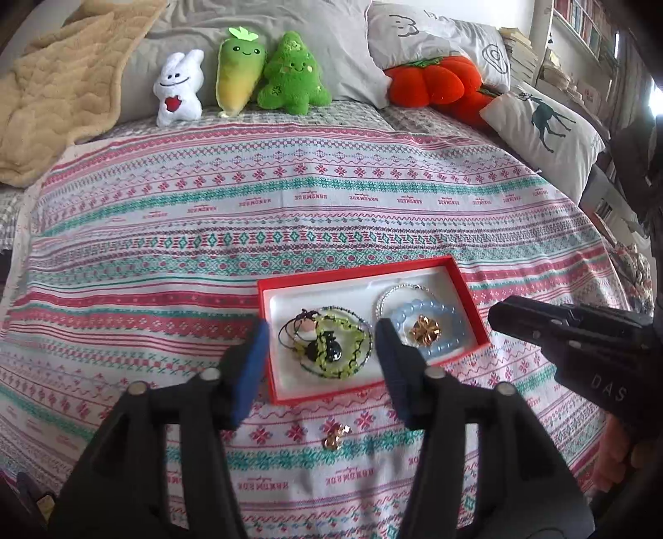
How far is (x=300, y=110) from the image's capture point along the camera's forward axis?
49.2 cm

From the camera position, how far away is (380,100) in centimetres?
64.2

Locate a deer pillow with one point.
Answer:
(546, 124)

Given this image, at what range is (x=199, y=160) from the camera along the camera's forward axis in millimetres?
327

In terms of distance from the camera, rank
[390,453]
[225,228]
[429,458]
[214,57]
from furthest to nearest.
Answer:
1. [214,57]
2. [225,228]
3. [390,453]
4. [429,458]

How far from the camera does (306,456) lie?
156 millimetres

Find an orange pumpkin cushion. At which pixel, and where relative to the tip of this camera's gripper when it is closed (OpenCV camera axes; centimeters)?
(435,83), offset (32.6, -53.7, 40.7)

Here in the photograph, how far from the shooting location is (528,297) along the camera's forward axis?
266mm

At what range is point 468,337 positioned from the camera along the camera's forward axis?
19.1cm

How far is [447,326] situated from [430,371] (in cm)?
14.6

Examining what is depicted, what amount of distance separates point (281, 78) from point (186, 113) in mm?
218

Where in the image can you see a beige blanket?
[61,83]

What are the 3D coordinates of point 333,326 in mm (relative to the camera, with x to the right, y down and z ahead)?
(11, 51, 196)

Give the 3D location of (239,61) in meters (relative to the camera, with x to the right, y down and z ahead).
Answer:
(-0.170, -0.418, 0.393)

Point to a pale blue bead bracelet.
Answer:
(456,327)

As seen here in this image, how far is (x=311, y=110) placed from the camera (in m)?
0.530

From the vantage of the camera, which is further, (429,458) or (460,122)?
(460,122)

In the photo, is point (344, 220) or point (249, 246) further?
point (344, 220)

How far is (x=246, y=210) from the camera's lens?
0.991 feet

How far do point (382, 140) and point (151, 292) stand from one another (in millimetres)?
404

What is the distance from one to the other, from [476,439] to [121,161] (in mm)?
604

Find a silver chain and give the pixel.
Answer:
(400, 290)
